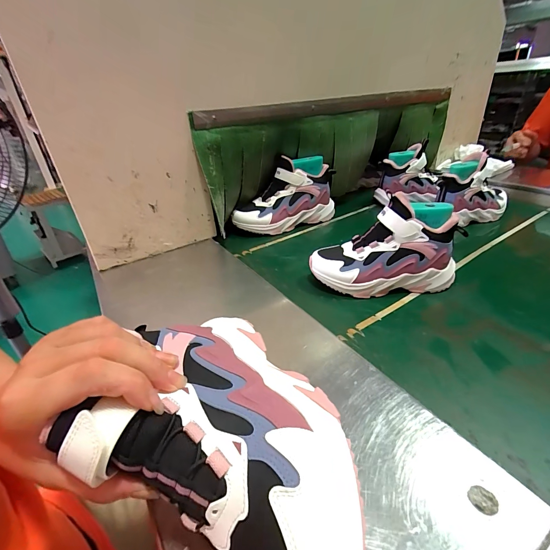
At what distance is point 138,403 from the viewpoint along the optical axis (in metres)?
0.175

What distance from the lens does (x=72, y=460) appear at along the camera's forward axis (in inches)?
6.30

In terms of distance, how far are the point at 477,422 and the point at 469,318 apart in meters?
0.170

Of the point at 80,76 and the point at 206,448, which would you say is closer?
the point at 206,448

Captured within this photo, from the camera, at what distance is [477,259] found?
0.575m

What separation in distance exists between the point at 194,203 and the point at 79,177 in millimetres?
198

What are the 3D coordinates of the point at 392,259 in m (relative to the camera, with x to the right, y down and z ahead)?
(0.182, -0.025, 0.476)

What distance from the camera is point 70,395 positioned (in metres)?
0.160

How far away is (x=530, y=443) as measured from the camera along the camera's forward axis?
0.925ft

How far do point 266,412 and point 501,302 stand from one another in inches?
17.02

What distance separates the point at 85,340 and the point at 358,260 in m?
0.397

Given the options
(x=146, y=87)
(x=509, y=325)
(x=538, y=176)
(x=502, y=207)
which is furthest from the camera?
(x=538, y=176)

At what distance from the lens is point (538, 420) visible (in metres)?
0.299

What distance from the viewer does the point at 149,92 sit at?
521 mm

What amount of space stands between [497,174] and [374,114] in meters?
0.428

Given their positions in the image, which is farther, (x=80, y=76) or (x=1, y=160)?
(x=1, y=160)

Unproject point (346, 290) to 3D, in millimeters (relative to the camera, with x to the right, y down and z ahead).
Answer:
(115, 24, 494)

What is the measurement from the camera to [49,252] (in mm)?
2319

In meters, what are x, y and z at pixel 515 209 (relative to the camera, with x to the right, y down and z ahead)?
(0.634, -0.172, 0.807)

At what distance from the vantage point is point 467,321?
16.82 inches

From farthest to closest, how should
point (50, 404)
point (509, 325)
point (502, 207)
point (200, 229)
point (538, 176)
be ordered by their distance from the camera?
point (538, 176), point (502, 207), point (200, 229), point (509, 325), point (50, 404)

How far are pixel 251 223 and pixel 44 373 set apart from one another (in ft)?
1.881

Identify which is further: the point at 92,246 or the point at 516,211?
the point at 516,211
